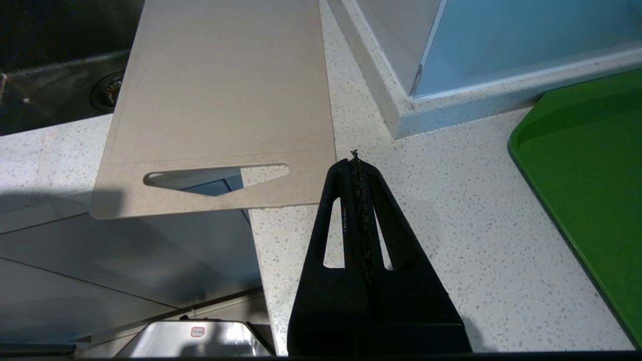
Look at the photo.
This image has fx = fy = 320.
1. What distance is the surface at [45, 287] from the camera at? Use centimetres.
Looks like 55.6 centimetres.
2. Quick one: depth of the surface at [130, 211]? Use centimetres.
It's about 32.1 centimetres away.
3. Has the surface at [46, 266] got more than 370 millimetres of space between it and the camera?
yes
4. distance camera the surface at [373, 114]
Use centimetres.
It's roughly 37.6 centimetres from the lens.
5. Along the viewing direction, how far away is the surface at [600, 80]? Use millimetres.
Maybe 363 millimetres.
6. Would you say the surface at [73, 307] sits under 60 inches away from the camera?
yes
